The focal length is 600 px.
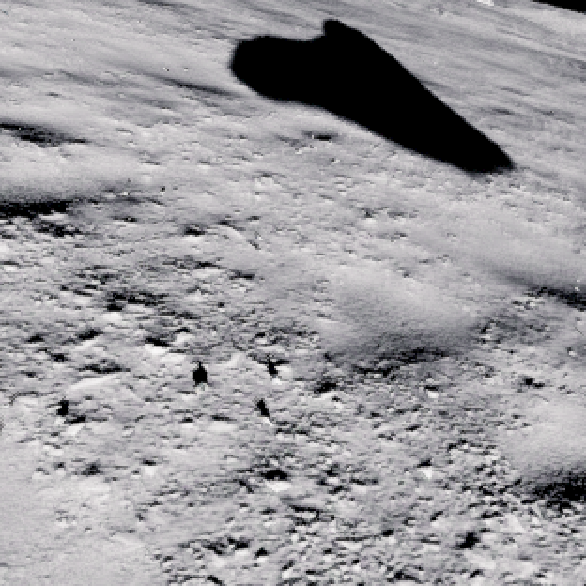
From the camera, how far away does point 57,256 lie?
129 inches

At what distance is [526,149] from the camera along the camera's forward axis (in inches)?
274

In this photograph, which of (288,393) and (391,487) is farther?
(288,393)

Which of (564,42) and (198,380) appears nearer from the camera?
(198,380)

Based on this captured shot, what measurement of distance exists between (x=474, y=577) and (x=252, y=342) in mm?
1480

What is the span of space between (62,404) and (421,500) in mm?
1427

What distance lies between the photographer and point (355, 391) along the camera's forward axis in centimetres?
277

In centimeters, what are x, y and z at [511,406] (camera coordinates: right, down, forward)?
(111, 58, 286)

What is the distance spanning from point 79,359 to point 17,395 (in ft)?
0.94

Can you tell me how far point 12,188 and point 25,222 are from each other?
39 centimetres

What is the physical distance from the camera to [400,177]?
17.2 feet

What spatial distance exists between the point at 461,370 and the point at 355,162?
2745mm

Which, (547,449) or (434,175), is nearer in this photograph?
(547,449)

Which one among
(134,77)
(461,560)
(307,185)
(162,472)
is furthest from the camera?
(134,77)

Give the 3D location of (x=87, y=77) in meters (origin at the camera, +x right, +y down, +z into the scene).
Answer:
(-1.63, -1.75, 5.58)

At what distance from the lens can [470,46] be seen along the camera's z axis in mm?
13110

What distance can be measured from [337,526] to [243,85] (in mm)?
5217

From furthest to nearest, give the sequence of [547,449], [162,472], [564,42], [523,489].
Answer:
1. [564,42]
2. [547,449]
3. [523,489]
4. [162,472]

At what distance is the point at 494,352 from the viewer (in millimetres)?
3250

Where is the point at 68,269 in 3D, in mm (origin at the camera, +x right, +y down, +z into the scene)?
(-1058, -96, 3208)

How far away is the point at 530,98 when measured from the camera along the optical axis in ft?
33.0

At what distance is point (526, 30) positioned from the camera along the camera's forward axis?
1813 cm

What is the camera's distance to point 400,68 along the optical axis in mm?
9229
